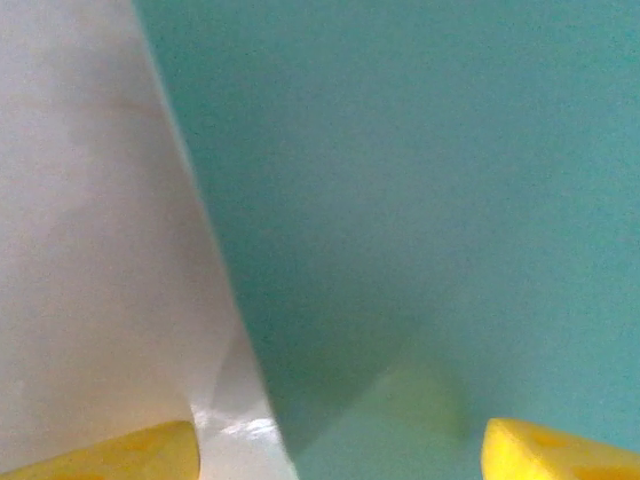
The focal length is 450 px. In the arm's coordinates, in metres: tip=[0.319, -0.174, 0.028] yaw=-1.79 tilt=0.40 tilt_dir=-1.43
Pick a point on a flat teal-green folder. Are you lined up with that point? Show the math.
Flat teal-green folder: pixel (481, 172)
Going straight down, the gripper lands at: (322, 412)
Offset right in the image ≈ 0.037 m
Offset up in the image ≈ 0.052 m
Image right, in the arm's axes = (cos(yaw), sin(yaw)) = (cos(-1.79), sin(-1.79)) = (-0.217, -0.976)
Image up, in the arm's axes = (-sin(yaw), cos(yaw)) = (0.976, -0.217)
Move = offset right × image right + offset up × image up = 0.037 × (-0.217, -0.976) + 0.052 × (0.976, -0.217) = (0.043, -0.047) m
Goal = tip + move = (0.319, -0.174) + (0.043, -0.047) = (0.362, -0.221) m
Distance to move = √(0.043² + (-0.047)²) = 0.064 m
Lined up (within 0.02 m)? 0.064 ≥ 0.02, so no
